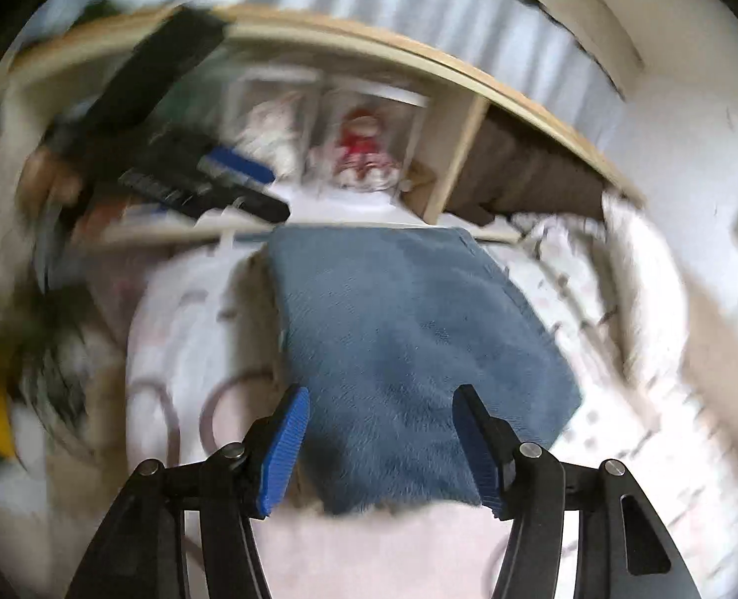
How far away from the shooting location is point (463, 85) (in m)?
0.31

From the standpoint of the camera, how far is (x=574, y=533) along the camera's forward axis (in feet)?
0.66

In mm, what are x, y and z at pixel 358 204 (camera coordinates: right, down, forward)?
(-17, -152, 474)

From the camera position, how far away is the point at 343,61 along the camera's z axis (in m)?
0.30

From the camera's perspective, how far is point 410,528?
195 millimetres

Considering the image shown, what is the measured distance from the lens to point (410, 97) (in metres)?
0.35

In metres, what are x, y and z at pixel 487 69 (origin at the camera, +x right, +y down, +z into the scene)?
(0.293, -0.597, 0.576)

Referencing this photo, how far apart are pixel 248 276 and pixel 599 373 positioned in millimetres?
574

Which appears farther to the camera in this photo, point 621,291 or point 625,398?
point 621,291

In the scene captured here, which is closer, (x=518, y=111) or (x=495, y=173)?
(x=518, y=111)

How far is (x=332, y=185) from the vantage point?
17.63 inches

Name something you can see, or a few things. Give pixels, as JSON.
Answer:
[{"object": "blue cloth", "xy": [405, 349]}]

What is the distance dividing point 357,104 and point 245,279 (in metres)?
0.29

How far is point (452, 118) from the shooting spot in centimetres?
35.9

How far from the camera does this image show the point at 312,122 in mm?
379

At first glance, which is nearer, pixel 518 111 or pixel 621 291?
pixel 518 111

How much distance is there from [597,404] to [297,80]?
647mm

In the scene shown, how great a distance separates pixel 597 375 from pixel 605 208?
0.33 meters
